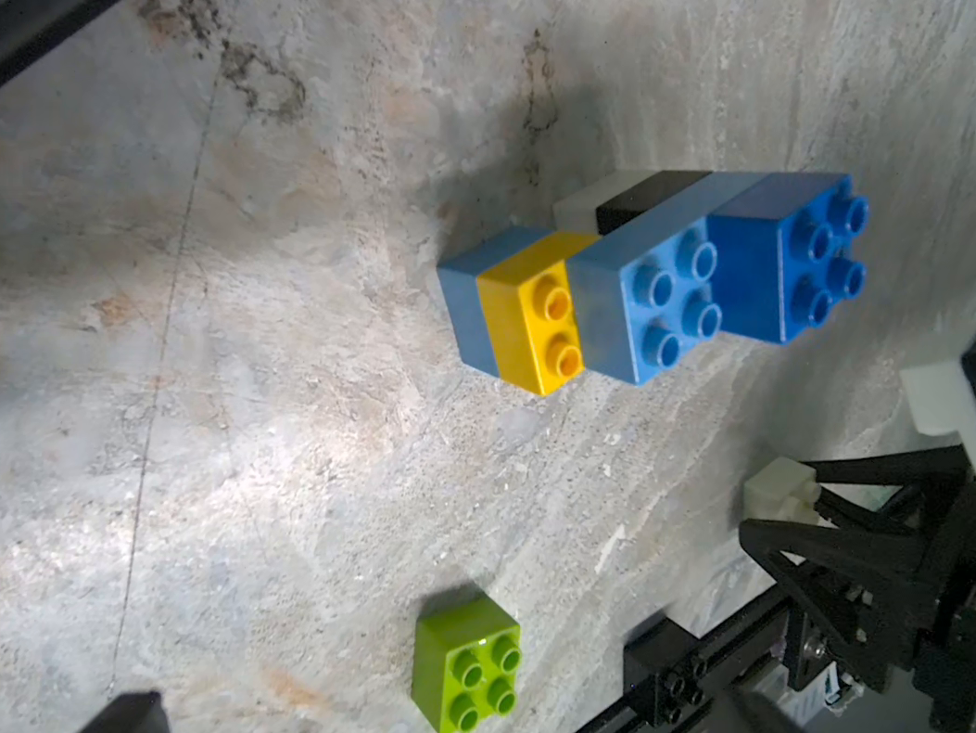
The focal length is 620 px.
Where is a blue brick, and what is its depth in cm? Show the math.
Location: (782, 230)
Opposite edges: (788, 173), (788, 340)
Span in pixels = 340 - 173 = 167 px
True span ≈ 4.1 cm
Distance from the camera = focal length * true span / span in pixels = 620 * 4.1 / 167 = 15.2 cm
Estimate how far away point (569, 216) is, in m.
0.20
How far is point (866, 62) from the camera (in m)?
0.29
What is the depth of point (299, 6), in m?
0.15
